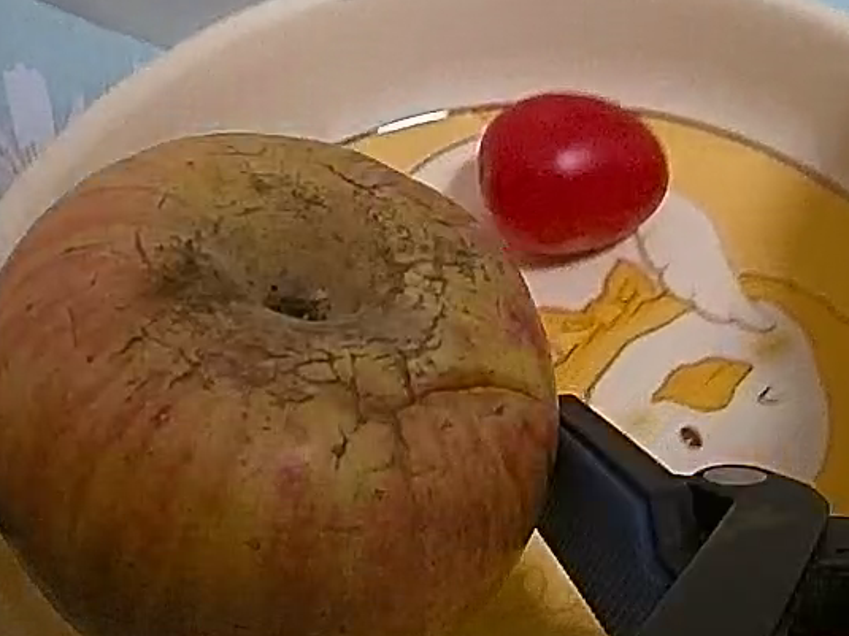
Is the apple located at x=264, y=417 under 2 inches across?
No
which way must the apple travel sideways to end up centred in the photo?
Right
